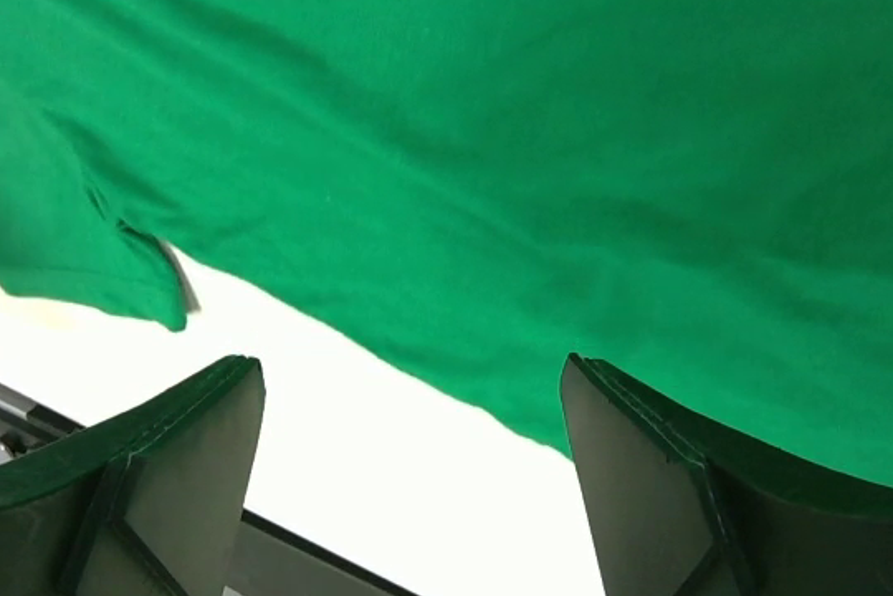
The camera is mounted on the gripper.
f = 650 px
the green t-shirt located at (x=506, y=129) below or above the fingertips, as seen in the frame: Above
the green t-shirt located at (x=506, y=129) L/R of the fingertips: Right
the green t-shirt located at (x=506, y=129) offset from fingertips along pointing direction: 61 millimetres
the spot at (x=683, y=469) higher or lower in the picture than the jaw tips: Lower
